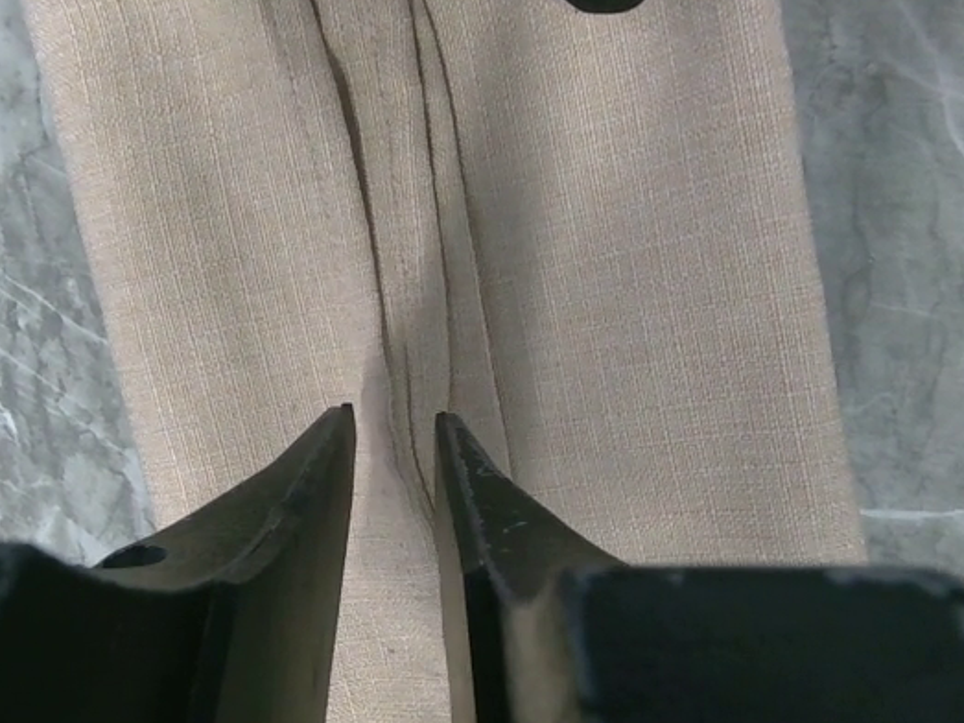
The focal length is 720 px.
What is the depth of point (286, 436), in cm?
17.2
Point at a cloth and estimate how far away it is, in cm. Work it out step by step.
Location: (406, 189)
Edges: (116, 362), (814, 258)
Size in pixels = sqrt((814 - 116)^2 + (362 - 258)^2) = 706 px
Actual size ≈ 15.5 cm
Depth = focal length * actual size / size in pixels = 720 * 15.5 / 706 = 15.8 cm
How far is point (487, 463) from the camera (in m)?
0.112
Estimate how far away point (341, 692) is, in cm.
17.7
